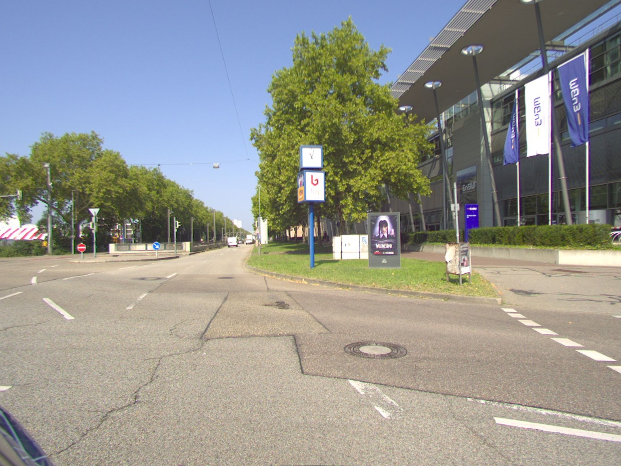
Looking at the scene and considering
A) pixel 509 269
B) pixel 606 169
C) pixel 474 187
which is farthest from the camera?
pixel 474 187

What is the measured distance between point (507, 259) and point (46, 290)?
21.3 m

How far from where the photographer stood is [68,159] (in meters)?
54.6

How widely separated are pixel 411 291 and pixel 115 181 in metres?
55.2

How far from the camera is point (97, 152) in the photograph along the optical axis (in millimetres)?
57380

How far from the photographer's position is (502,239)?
77.4 ft

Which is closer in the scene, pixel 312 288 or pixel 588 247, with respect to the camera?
pixel 312 288

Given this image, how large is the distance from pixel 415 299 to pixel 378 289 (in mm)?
1356

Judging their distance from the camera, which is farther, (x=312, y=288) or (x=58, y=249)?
(x=58, y=249)

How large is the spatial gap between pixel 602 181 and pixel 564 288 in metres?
25.6

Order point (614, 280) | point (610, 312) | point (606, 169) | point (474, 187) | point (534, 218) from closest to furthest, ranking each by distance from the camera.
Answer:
1. point (610, 312)
2. point (614, 280)
3. point (606, 169)
4. point (534, 218)
5. point (474, 187)

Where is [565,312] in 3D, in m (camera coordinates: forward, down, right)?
(8.22, 1.64, 5.46)

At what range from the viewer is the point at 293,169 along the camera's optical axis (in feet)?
87.4

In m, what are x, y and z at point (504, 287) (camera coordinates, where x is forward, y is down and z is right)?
(11.43, 1.56, 5.76)

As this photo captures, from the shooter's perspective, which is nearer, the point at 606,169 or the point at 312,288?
the point at 312,288

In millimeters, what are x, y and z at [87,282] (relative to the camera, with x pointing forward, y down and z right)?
(12514, 1558, -7152)

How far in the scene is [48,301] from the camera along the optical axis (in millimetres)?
8933

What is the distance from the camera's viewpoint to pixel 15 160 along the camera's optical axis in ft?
157

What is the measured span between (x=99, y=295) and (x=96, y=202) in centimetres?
4935

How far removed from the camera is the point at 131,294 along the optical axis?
1024 centimetres

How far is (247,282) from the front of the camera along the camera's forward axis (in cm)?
1351

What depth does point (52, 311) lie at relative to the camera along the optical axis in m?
7.84

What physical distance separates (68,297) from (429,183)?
24.0 meters
